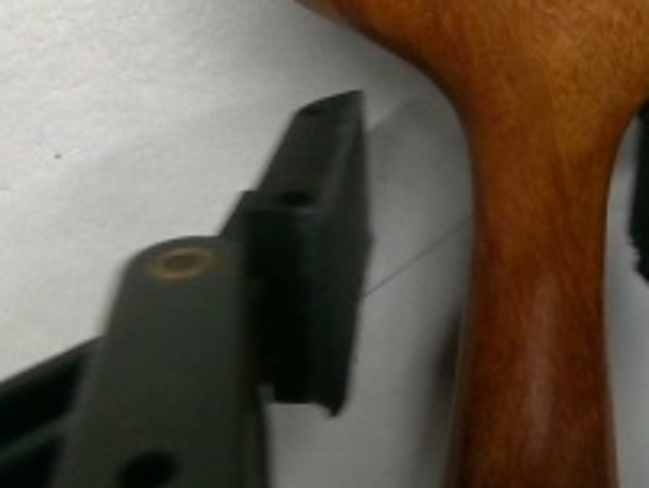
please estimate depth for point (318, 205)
7.7 centimetres
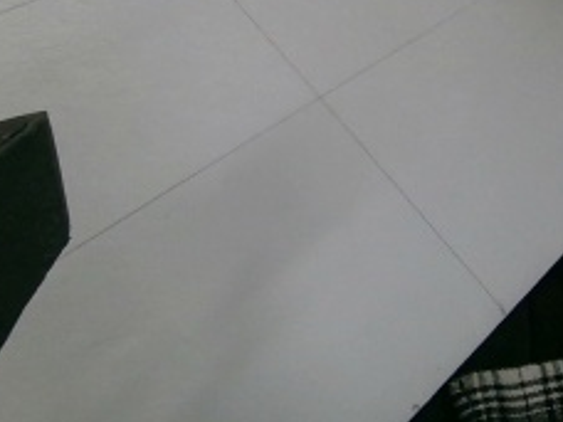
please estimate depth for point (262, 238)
18.7 centimetres
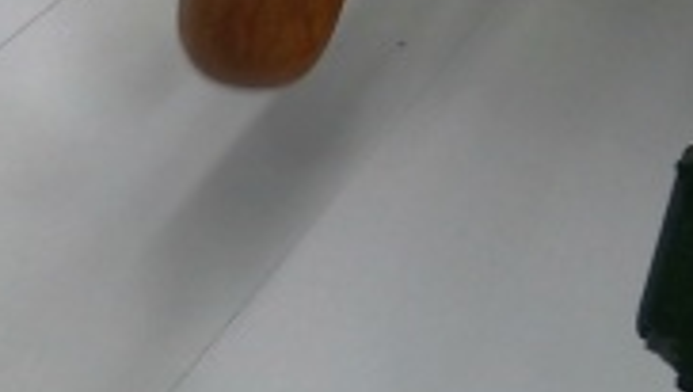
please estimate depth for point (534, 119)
25.3 centimetres
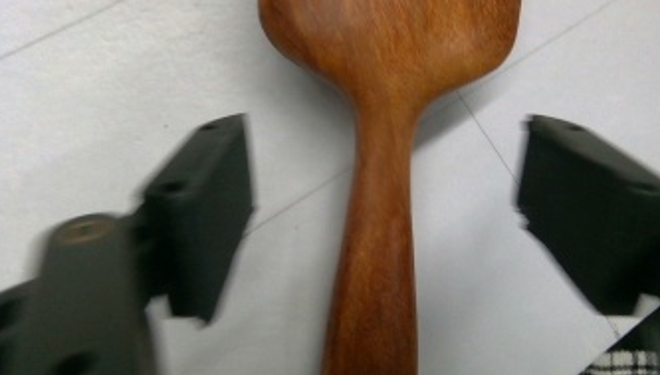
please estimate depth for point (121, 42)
15.4 centimetres
